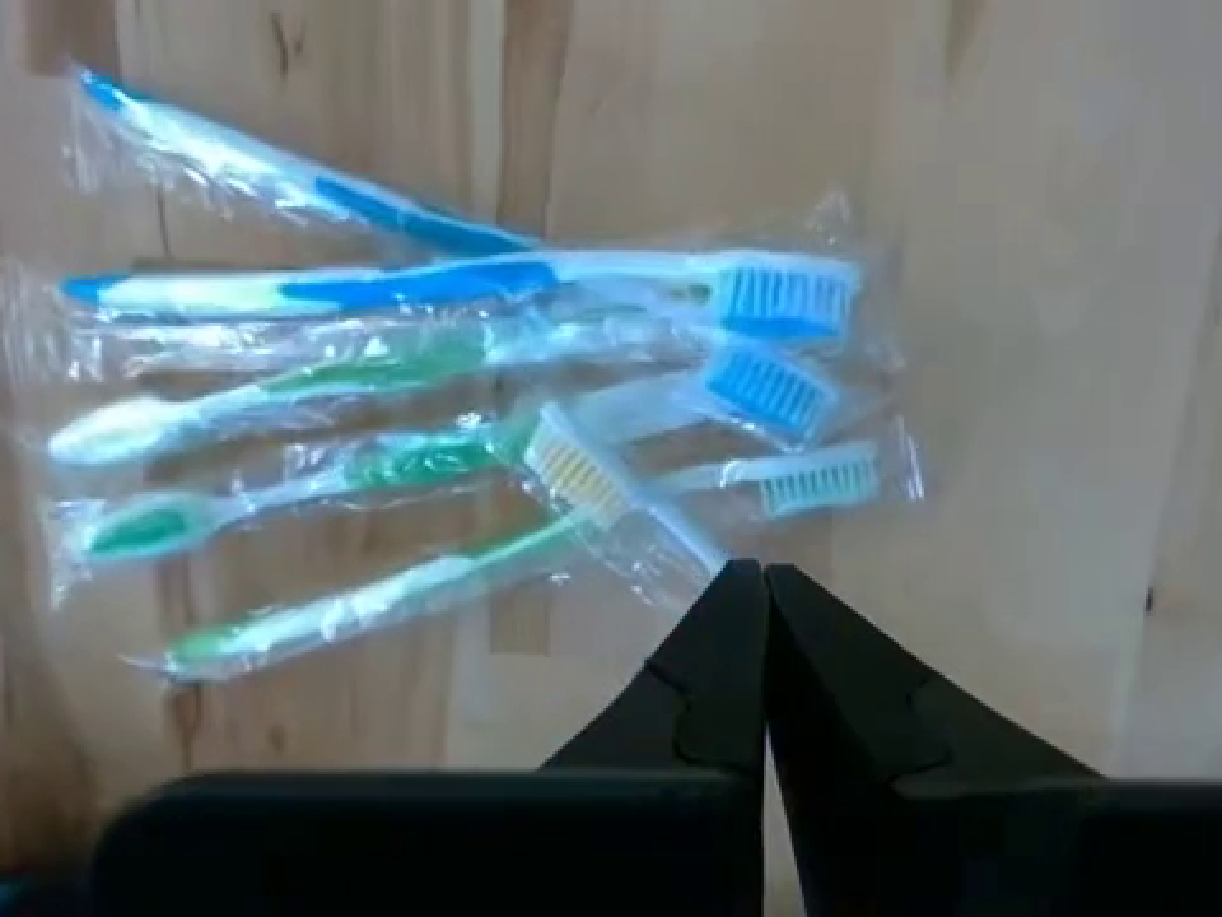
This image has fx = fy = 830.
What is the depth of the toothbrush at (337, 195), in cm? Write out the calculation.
Real size ≈ 9.8 cm
Opposite edges: (86, 100), (488, 253)
Size in pixels = √((488 - 86)² + (253 - 100)²) = 430 px
Depth = focal length · real size / size in pixels = 830 · 9.8 / 430 = 18.9 cm
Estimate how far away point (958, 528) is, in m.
0.220
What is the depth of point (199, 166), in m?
0.190
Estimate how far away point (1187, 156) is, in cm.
20.3
